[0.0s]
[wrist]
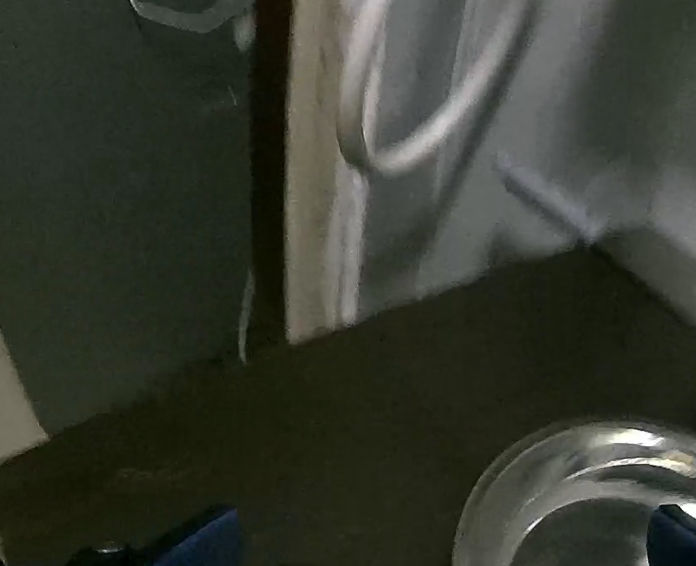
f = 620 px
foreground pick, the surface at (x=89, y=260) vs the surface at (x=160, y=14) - the surface at (x=160, y=14)
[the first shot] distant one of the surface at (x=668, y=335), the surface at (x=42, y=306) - the surface at (x=42, y=306)
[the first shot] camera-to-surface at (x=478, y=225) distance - 645 millimetres
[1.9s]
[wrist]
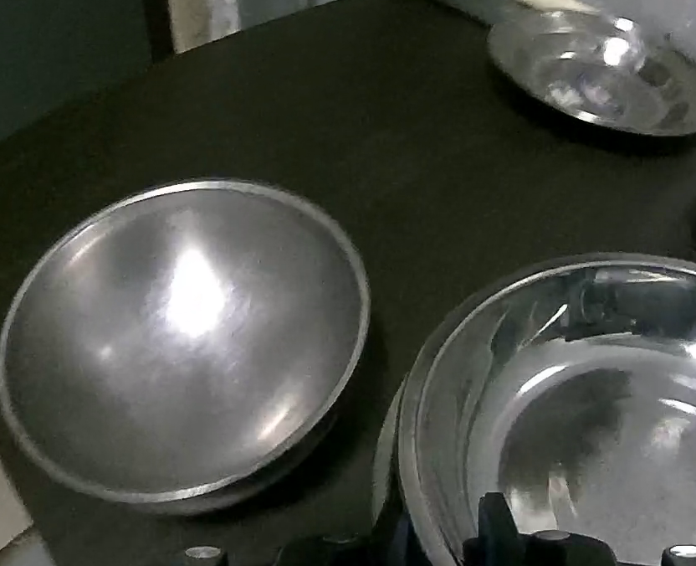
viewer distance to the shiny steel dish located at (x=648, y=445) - 172 millimetres
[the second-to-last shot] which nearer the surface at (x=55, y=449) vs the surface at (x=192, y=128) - the surface at (x=55, y=449)
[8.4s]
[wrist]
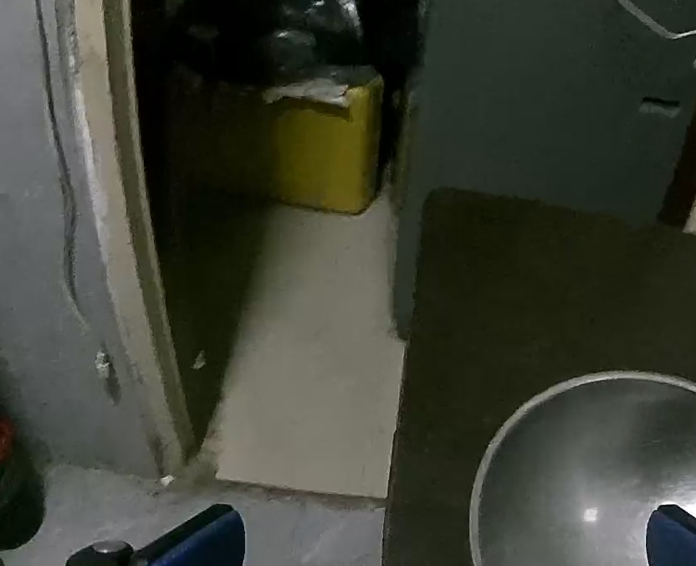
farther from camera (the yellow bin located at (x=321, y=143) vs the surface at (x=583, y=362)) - the yellow bin located at (x=321, y=143)
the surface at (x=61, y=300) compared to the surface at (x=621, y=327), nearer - the surface at (x=621, y=327)
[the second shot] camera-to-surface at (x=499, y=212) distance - 286 millimetres
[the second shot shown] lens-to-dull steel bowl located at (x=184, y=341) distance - 216 millimetres
